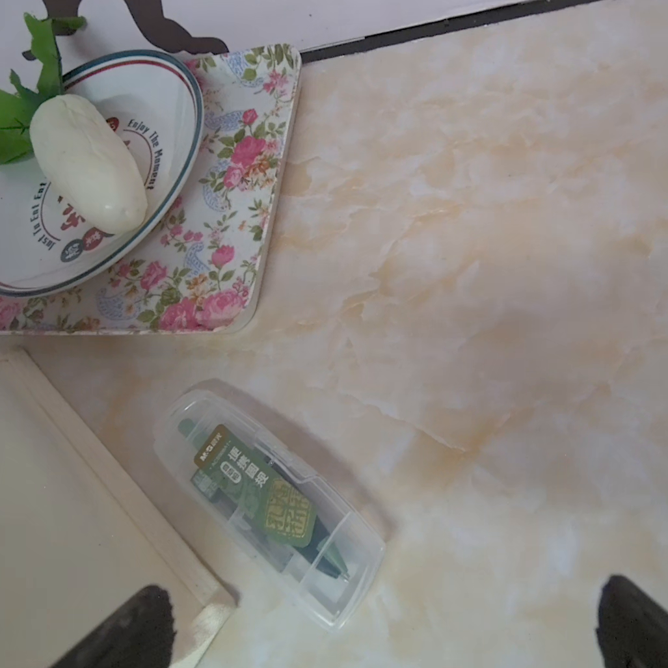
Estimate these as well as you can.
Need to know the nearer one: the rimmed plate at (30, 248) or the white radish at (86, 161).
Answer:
The white radish is closest.
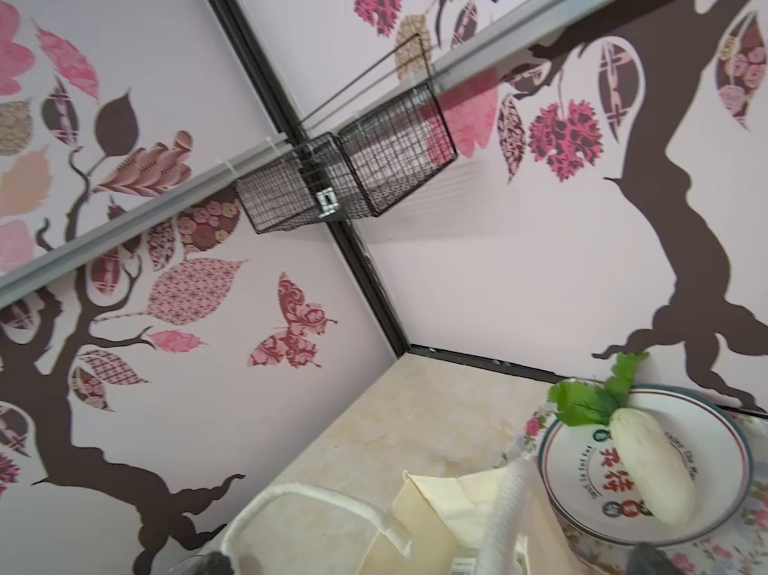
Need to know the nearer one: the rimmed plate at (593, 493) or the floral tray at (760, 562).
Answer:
The floral tray is closest.
